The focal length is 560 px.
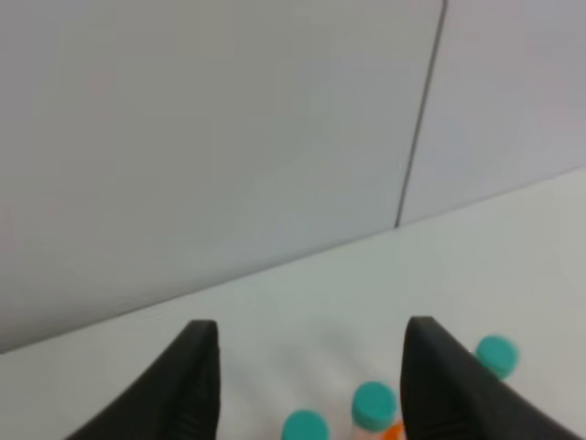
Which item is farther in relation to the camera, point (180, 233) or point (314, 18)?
point (180, 233)

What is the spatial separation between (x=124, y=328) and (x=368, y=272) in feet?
0.698

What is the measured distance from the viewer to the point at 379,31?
1.261 feet

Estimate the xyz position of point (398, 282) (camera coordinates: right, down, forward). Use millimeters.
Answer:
(95, 58, 494)

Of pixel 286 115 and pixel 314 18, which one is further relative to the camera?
pixel 286 115

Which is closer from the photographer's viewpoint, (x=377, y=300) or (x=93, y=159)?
(x=93, y=159)

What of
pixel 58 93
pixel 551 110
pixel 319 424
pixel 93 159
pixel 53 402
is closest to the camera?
pixel 319 424

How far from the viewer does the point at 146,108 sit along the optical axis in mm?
343

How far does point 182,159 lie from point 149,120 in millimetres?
40

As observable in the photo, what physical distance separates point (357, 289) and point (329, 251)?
0.049 metres

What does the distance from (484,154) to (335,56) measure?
23.1cm

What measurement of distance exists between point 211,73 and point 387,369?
0.825ft

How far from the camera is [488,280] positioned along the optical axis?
1.652ft

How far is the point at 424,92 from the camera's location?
1.458 ft

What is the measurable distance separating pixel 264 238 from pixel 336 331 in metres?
0.098

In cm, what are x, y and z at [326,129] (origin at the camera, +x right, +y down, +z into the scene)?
(2.6, -6.6, 42.3)

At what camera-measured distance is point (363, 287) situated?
1.602 ft

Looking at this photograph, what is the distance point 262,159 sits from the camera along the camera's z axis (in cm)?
41.4

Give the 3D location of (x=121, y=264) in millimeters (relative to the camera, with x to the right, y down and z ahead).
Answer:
(-128, 36, 421)

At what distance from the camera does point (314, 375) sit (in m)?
0.420

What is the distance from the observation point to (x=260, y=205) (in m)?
0.446

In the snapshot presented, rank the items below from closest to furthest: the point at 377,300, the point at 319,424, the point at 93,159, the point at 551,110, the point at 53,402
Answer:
the point at 319,424
the point at 93,159
the point at 53,402
the point at 377,300
the point at 551,110

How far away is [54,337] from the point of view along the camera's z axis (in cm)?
43.4
